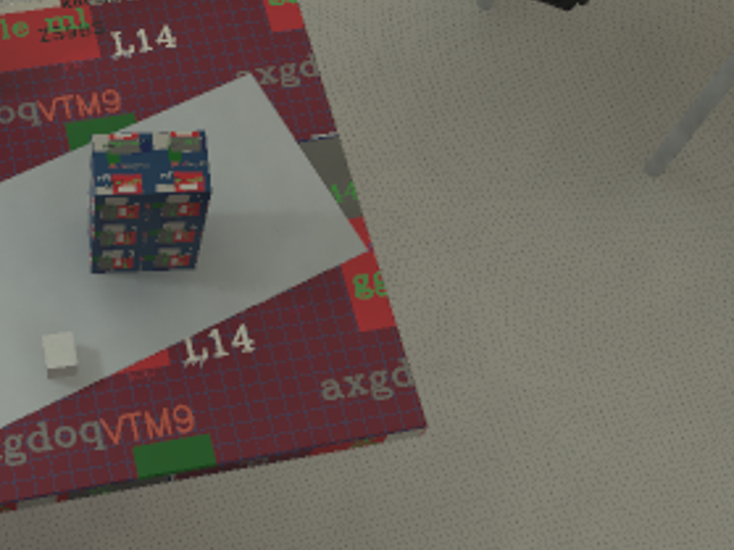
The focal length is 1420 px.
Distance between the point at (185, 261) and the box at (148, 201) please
Close to 13 centimeters.
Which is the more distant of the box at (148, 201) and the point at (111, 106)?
Farther: the point at (111, 106)
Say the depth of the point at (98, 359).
128 centimeters, roughly.
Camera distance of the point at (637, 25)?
It's 241 centimeters away.
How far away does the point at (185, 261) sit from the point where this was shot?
Roughly 131 centimeters from the viewpoint.
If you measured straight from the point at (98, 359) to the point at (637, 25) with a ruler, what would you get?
It comes to 141 centimeters.
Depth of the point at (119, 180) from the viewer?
Its depth is about 118 centimeters.
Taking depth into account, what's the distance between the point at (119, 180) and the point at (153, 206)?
Just about 4 centimeters.
